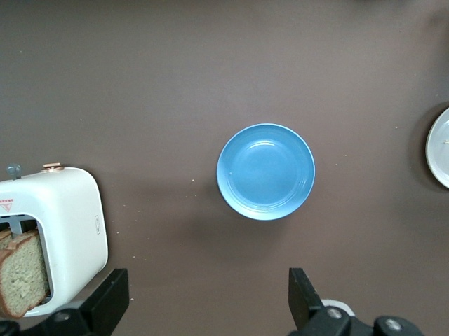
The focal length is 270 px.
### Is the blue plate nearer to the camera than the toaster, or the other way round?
toaster

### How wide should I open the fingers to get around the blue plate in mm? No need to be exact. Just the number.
199

